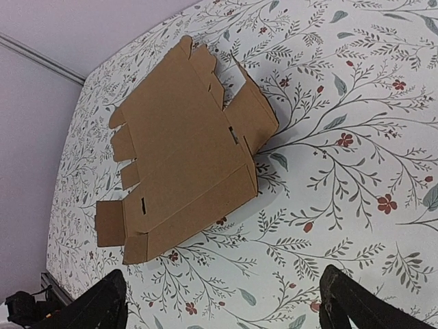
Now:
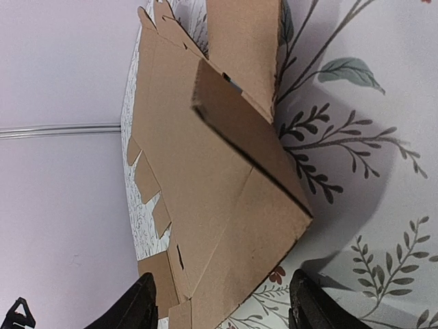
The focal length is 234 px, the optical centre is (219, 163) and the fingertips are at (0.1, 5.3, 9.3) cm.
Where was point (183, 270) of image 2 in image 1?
[144, 214]
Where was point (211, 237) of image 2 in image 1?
[188, 196]
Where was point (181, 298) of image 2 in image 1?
[129, 234]
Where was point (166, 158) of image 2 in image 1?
[155, 141]
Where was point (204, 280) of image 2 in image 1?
[168, 221]
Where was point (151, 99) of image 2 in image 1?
[158, 97]
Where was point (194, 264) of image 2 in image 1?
[161, 211]
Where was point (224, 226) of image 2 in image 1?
[202, 193]
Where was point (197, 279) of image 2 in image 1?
[161, 220]
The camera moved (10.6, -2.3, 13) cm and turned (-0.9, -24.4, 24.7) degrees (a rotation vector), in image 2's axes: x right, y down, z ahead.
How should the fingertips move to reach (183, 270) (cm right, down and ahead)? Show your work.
Match in image 1: (144, 214)
Lens distortion: large, but it has little effect on this depth
With the camera's turn undone = (144, 214) rotated by (0.9, 24.4, -24.7) degrees = (270, 214)
Parallax in x = 270 − 183 = 87 px
Pixels from centre = 270 − 219 = 51 px
Depth = (focal length × move right − pixels from centre × move ahead) ÷ parallax = (234 × 10.6 − 51 × 13) ÷ 87 = (2480.4 − 663) ÷ 87 = 1817.4 ÷ 87 = 20.9 cm
Right of the camera ≈ -3.6 cm
Down from the camera ≈ 10.4 cm
From the fingertips = (right, down, depth) − fingertips = (-3.6, 10.4, 20.9) − (0.1, 5.3, 9.3) = (-3.7, 5.1, 11.6) cm
Would closing now pinch that exact spot? no
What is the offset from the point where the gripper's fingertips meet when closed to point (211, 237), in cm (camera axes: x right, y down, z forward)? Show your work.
Match in image 1: (188, 196)
Lens distortion: small
With the camera's turn undone = (188, 196) rotated by (0.9, 24.4, -24.7) degrees = (304, 182)
Parallax in x = 304 − 211 = 93 px
Pixels from centre = 304 − 219 = 85 px
Depth = (focal length × move right − pixels from centre × move ahead) ÷ parallax = (234 × 10.6 − 85 × 13) ÷ 93 = (2480.4 − 1105) ÷ 93 = 1375.4 ÷ 93 = 14.8 cm
Right of the camera ≈ -0.6 cm
Down from the camera ≈ 4.9 cm
From the fingertips = (right, down, depth) − fingertips = (-0.6, 4.9, 14.8) − (0.1, 5.3, 9.3) = (-0.7, -0.4, 5.5) cm
Would closing now pinch that exact spot? no
